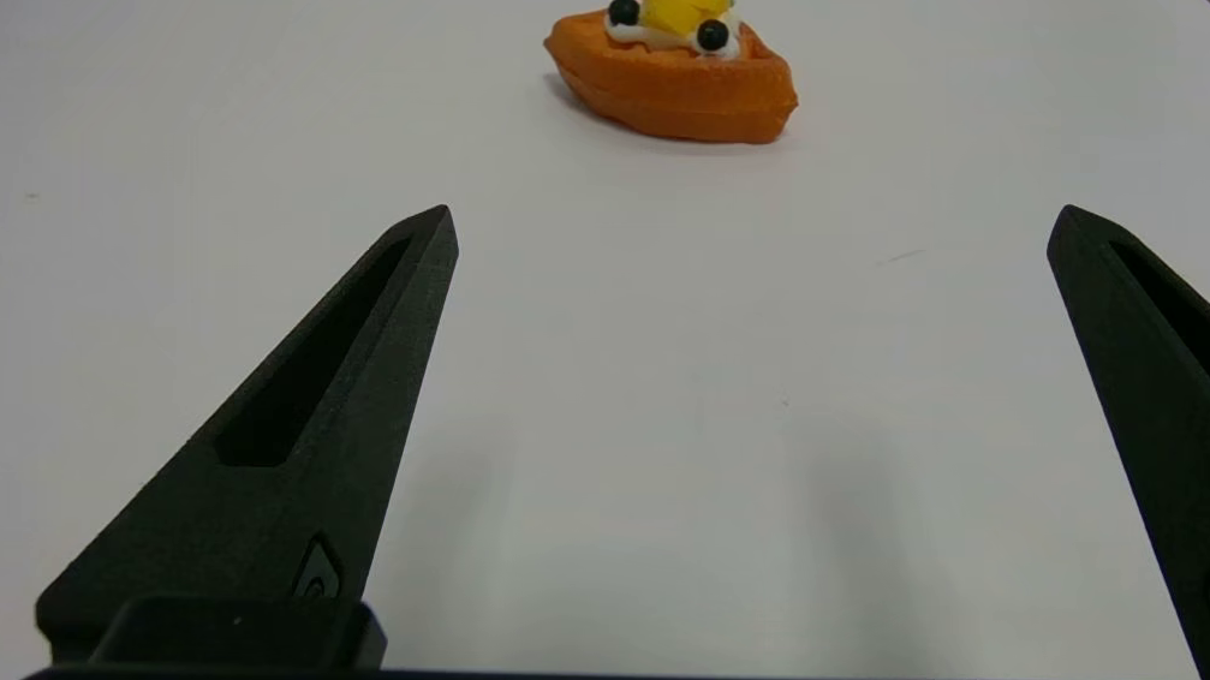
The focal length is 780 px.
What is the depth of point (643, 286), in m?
0.249
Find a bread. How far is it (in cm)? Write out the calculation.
Location: (673, 60)
Endpoints: (607, 118), (749, 26)
Size in pixels = sqrt((749 - 607)^2 + (118 - 26)^2) = 169 px
Real size ≈ 6.8 cm
Depth = focal length * real size / size in pixels = 780 * 6.8 / 169 = 31.4 cm
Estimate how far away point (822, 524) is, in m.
0.182
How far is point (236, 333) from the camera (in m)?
0.234
